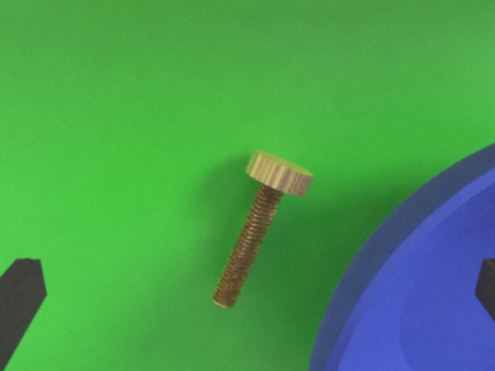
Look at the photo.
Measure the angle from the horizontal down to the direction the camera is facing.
74 deg
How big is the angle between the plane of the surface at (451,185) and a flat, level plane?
87 deg
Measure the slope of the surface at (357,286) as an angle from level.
87 deg
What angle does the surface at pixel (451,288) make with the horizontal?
0 deg
